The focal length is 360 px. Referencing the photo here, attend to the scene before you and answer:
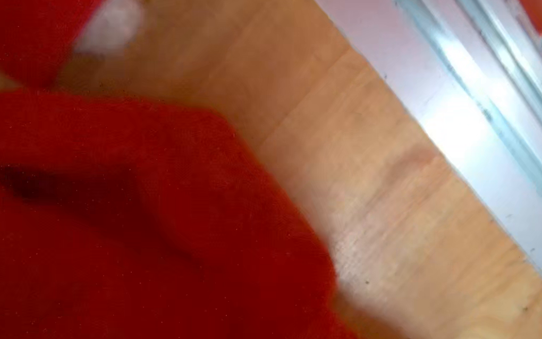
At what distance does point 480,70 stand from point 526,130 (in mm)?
35

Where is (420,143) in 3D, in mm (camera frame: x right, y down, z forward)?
(51, -8, 120)

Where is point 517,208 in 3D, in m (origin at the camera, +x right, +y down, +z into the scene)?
(0.109, 0.016, 0.154)

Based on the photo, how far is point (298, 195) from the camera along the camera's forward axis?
0.12 meters

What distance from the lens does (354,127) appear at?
0.376 feet

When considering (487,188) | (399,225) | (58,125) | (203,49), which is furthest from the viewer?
(487,188)

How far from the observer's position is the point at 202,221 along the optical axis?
0.09 meters

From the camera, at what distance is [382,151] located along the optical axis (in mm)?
118

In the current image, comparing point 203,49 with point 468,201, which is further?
point 468,201

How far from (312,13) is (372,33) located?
0.107 feet

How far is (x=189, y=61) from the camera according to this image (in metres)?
0.10

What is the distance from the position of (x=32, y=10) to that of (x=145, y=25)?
29 mm

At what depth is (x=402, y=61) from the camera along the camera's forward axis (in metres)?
0.13

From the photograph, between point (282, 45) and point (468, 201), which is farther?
point (468, 201)

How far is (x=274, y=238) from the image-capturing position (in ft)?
0.31

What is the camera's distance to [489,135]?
145 mm

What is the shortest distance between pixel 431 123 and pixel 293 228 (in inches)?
3.00

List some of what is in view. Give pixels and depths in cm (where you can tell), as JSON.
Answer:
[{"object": "red sock", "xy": [114, 243]}, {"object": "aluminium rail", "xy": [473, 89], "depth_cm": 14.0}]
